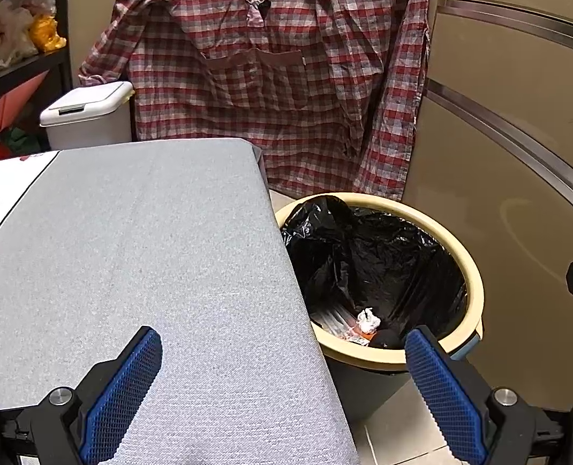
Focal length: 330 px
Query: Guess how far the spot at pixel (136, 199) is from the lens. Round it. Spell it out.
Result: Thirty-seven centimetres
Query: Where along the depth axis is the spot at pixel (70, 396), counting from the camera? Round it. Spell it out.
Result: Six centimetres
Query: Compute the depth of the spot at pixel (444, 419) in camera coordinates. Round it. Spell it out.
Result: Seven centimetres
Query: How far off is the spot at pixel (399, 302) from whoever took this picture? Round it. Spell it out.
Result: Fifty-two centimetres
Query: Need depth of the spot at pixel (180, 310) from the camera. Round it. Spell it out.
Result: Twenty-six centimetres
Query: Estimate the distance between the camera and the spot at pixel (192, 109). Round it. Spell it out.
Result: Eighty-seven centimetres
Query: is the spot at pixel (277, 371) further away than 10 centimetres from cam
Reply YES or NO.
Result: YES
